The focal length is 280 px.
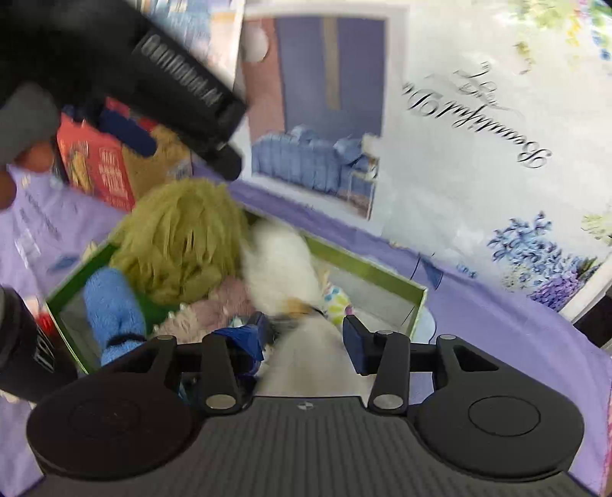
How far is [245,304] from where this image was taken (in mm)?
210

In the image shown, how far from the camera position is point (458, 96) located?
195 millimetres

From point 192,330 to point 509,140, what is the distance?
0.304m

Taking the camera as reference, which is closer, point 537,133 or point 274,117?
point 537,133

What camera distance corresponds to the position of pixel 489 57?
157 millimetres

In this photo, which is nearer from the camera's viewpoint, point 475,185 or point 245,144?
point 475,185

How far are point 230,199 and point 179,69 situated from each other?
0.550ft

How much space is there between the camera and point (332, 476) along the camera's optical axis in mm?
34

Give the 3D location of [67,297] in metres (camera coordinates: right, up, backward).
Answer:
(-0.224, -0.045, -0.195)

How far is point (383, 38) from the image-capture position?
0.549 feet

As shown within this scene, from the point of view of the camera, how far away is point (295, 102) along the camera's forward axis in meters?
0.268

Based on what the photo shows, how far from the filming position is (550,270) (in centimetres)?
23.4

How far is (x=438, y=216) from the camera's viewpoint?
0.277m

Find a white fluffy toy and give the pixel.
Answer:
(283, 267)

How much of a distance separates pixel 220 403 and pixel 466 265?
1.016ft

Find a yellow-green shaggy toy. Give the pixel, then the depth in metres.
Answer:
[179, 237], 0.195 metres

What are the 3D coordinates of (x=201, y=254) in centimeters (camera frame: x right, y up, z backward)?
(-7.7, -0.4, -19.9)

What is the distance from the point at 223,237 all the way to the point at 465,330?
0.251 meters

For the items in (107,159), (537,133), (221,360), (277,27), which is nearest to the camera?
(221,360)
